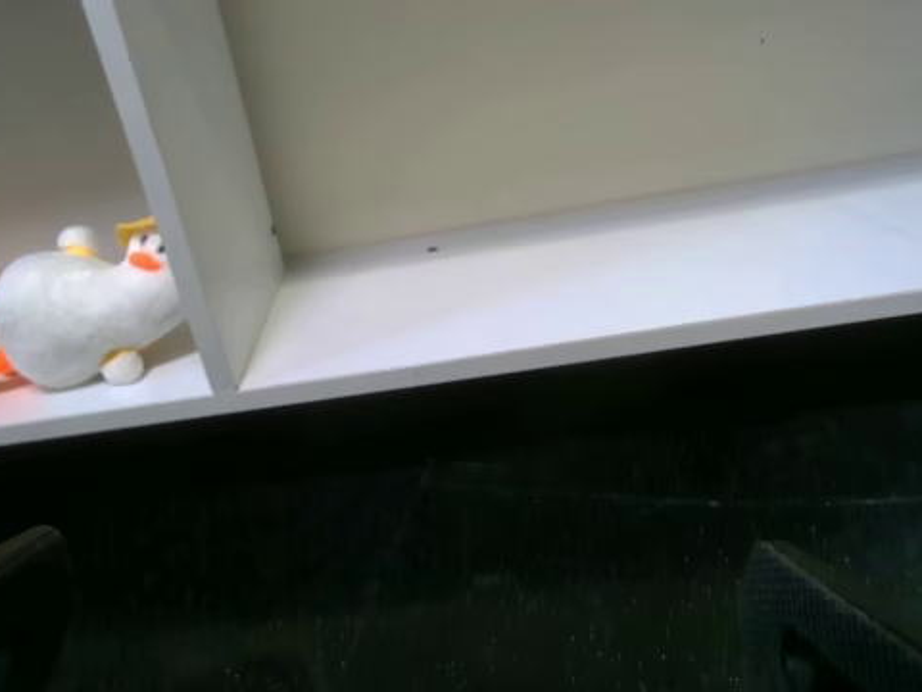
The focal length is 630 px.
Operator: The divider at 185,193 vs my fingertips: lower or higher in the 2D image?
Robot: higher
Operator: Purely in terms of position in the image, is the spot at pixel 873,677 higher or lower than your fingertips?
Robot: lower
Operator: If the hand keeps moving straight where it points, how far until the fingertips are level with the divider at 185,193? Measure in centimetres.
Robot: 21
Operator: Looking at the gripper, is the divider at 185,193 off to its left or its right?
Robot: left
